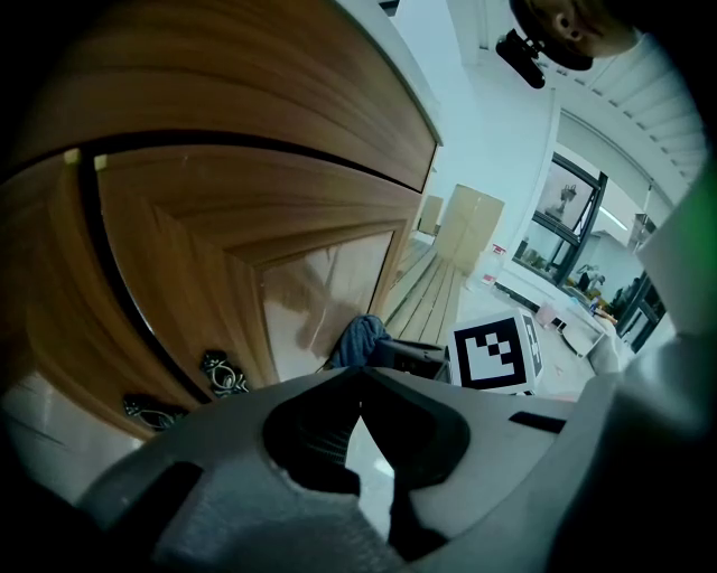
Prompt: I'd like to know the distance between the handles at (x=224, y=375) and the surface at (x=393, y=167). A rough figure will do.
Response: The distance separating the handles at (x=224, y=375) and the surface at (x=393, y=167) is roughly 19 centimeters.

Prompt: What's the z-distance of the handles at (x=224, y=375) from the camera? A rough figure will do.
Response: The z-distance from the camera to the handles at (x=224, y=375) is 7 centimeters.

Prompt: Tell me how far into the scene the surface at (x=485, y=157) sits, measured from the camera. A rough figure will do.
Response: Along the camera's viewing axis, the surface at (x=485, y=157) is 140 centimeters out.

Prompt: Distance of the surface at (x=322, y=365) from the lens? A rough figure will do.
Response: The surface at (x=322, y=365) sits 22 centimeters from the camera.

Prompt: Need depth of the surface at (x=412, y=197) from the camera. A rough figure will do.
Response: Along the camera's viewing axis, the surface at (x=412, y=197) is 19 centimeters out.

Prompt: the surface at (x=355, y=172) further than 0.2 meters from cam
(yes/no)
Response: No.

